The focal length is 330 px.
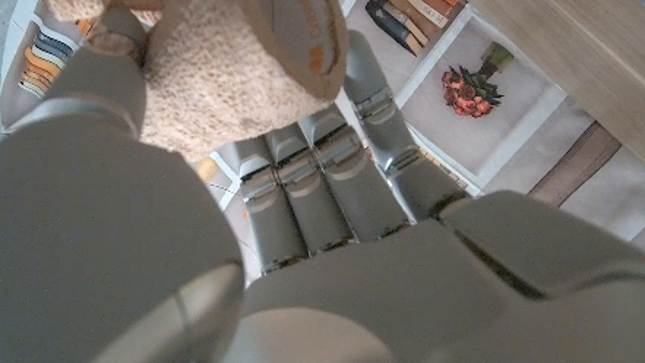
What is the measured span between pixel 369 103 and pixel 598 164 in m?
0.594

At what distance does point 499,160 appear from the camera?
1.911 feet

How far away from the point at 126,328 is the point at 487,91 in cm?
62.3

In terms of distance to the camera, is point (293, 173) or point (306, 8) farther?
point (293, 173)

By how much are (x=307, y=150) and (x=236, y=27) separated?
5.7 centimetres

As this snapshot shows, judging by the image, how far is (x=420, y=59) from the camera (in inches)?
22.55

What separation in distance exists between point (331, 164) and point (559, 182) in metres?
0.591

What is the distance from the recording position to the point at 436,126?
0.589 metres

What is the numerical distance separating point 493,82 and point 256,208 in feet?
1.829

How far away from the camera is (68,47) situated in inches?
27.97

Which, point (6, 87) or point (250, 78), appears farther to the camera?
point (6, 87)

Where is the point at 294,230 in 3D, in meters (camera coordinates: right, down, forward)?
(-0.010, 0.016, 0.116)

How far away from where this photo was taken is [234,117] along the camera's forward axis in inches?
3.50

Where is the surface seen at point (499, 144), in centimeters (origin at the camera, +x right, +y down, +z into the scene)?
(29.1, -5.9, 57.8)

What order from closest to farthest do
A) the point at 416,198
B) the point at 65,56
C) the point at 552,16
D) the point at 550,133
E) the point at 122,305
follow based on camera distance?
1. the point at 122,305
2. the point at 416,198
3. the point at 552,16
4. the point at 550,133
5. the point at 65,56

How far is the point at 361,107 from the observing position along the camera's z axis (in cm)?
13.2

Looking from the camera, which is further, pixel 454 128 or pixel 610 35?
pixel 454 128

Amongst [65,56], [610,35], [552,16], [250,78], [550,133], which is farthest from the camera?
[65,56]

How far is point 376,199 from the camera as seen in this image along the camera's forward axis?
0.110 meters

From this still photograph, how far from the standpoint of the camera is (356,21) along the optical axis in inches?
22.45

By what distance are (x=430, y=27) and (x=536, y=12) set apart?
0.165 metres

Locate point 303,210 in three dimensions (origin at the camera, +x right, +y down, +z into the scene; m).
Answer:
(-0.007, 0.009, 0.116)

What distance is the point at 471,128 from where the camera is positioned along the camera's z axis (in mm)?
580
